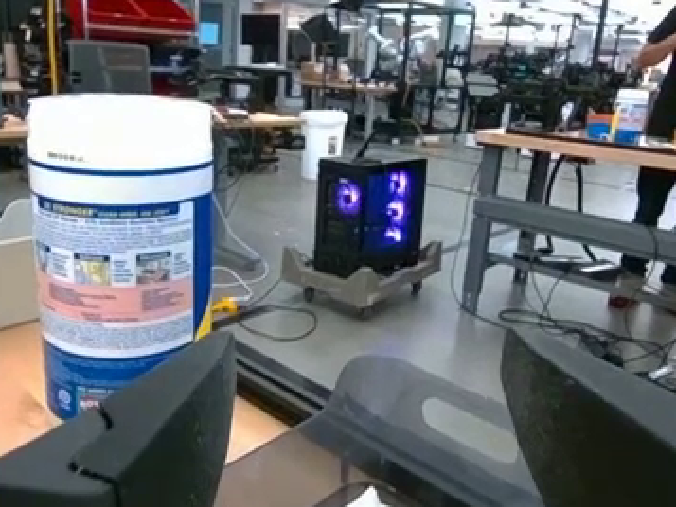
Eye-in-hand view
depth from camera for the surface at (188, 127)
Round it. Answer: 35 centimetres
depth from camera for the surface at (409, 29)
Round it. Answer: 508 centimetres
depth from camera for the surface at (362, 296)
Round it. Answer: 280 centimetres
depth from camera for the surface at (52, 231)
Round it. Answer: 35 centimetres
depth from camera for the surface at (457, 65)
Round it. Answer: 507 centimetres
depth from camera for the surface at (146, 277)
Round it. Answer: 36 centimetres
